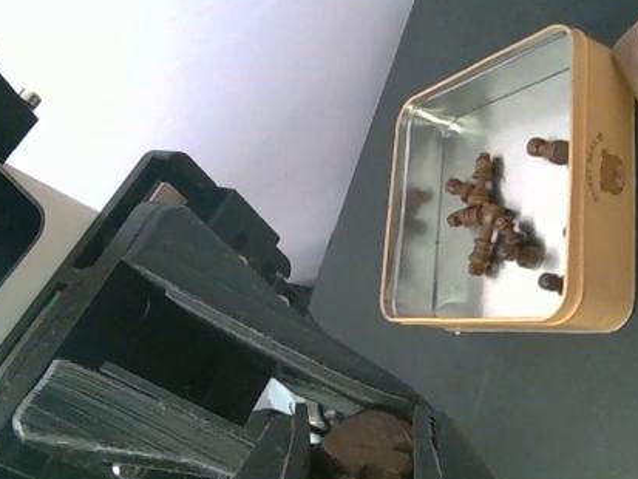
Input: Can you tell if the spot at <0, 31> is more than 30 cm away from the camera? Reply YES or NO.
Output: YES.
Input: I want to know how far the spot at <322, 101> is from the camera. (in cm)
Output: Close to 71.1 cm.
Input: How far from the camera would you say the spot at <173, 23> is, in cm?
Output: I'd estimate 62.6 cm.
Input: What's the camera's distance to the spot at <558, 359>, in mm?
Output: Roughly 384 mm from the viewpoint.
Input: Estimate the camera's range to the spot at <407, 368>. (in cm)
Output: The depth is 52.7 cm.
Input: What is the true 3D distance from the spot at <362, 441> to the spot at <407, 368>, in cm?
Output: Close to 43.9 cm.
